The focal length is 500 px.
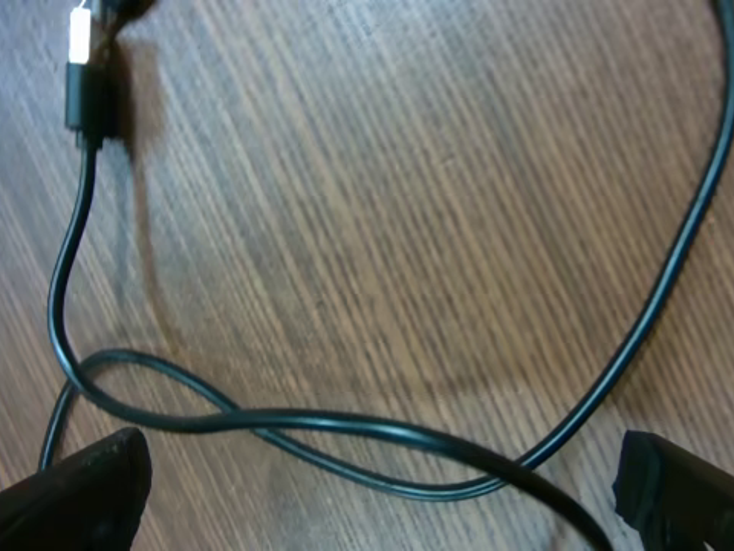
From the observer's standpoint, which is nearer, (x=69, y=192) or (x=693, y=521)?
(x=693, y=521)

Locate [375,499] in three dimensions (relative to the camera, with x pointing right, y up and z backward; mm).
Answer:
(2, -59, -130)

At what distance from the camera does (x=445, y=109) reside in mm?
114

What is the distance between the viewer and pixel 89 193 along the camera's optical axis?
139 millimetres

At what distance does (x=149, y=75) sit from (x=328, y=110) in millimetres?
51

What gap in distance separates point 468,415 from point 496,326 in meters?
0.023

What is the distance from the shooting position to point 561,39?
106 millimetres

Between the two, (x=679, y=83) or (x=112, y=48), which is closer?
(x=679, y=83)

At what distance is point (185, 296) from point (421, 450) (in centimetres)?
7.5

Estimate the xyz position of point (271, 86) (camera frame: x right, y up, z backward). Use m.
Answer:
(-0.024, 0.047, -0.125)

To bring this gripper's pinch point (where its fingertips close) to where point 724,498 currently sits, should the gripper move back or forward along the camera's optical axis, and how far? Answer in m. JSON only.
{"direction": "back", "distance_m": 0.028}

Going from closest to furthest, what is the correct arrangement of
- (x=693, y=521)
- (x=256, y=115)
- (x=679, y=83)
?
(x=693, y=521) → (x=679, y=83) → (x=256, y=115)

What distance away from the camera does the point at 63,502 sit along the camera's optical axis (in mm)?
73

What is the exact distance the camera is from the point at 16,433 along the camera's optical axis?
0.527 feet

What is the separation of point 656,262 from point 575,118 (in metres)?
0.036

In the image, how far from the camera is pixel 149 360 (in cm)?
14.3

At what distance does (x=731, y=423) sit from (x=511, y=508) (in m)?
0.054

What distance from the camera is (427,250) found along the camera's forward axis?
0.119 m

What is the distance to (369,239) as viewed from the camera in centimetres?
12.3

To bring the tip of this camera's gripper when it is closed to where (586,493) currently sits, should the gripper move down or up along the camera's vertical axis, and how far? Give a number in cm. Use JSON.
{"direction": "down", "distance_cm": 1.8}

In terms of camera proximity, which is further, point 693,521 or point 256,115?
point 256,115

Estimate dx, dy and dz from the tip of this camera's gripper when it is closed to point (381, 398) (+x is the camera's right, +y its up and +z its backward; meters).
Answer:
(-0.001, 0.003, -0.032)

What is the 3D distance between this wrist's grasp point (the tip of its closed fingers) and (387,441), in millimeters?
30

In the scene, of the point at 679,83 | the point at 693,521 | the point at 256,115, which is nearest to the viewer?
the point at 693,521

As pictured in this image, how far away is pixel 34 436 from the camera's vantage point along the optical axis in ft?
0.521

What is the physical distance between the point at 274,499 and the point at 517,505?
0.065 metres

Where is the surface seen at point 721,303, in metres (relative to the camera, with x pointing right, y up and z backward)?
(0.077, -0.006, -0.103)
